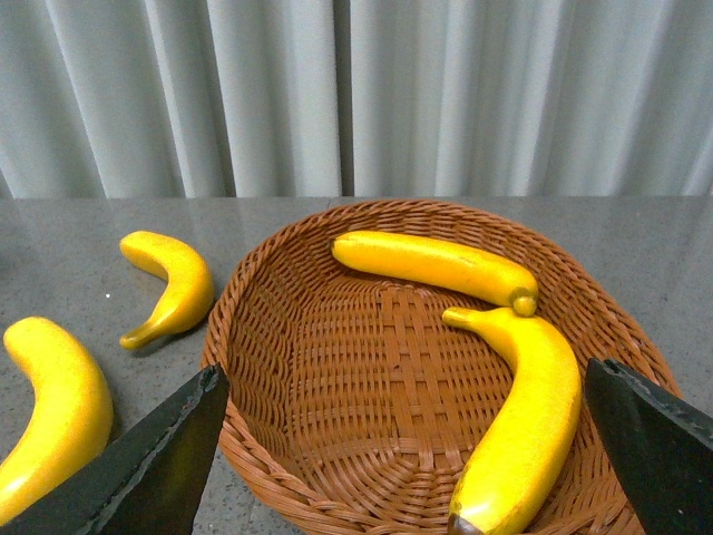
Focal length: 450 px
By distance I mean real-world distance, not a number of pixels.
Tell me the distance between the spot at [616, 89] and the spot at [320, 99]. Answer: around 39 cm
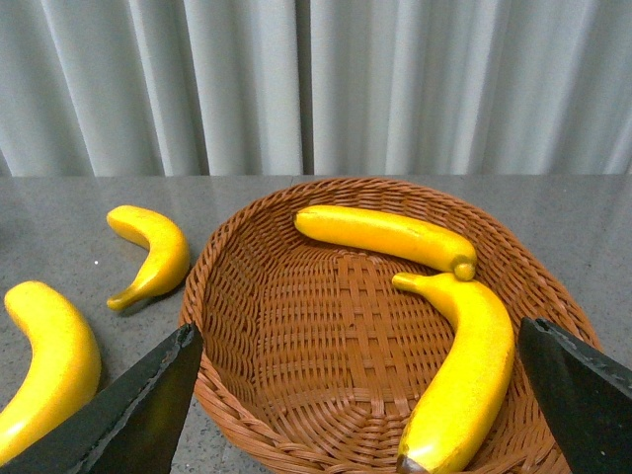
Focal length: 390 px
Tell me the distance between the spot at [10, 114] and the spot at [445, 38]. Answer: around 68 cm
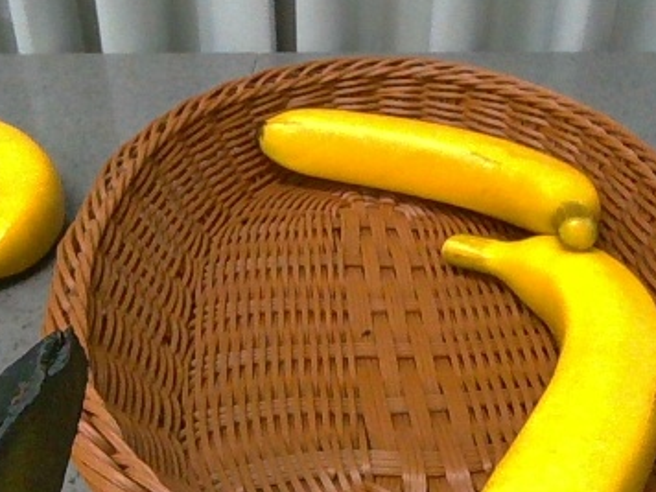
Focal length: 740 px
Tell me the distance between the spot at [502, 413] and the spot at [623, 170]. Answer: around 13 cm
